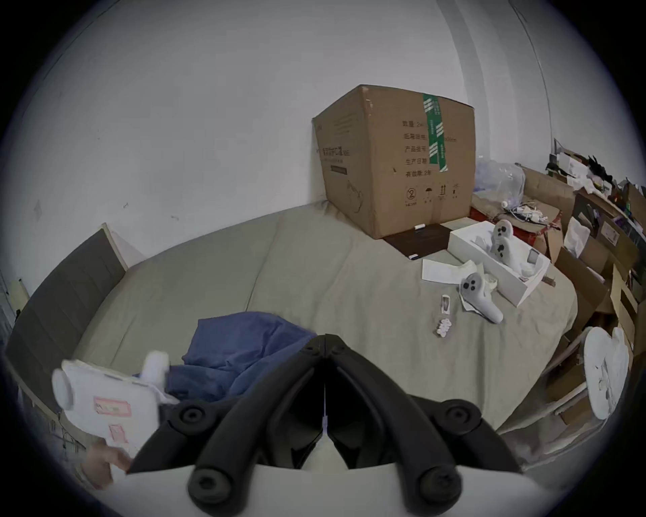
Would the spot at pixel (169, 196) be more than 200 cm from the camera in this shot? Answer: nope
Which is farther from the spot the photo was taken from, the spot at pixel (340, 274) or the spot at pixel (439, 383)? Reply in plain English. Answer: The spot at pixel (340, 274), it's more distant.
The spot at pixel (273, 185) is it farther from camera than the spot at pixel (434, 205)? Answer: yep
